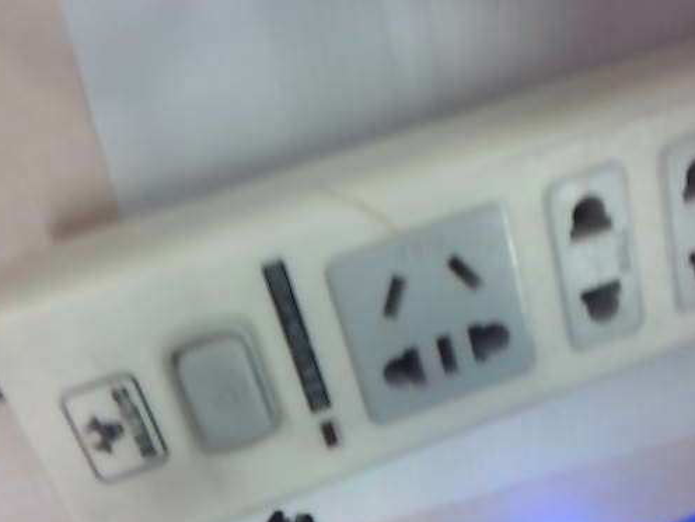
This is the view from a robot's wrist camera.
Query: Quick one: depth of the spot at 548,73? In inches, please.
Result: Around 5.6 inches
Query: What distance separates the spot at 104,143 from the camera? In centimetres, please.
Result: Around 12.9 centimetres
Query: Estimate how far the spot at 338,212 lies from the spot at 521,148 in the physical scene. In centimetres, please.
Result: Around 3.4 centimetres
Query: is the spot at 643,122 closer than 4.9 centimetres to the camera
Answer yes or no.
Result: No
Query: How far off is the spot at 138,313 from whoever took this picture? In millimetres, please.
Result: Around 105 millimetres
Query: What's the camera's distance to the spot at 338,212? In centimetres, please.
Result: Around 10.7 centimetres
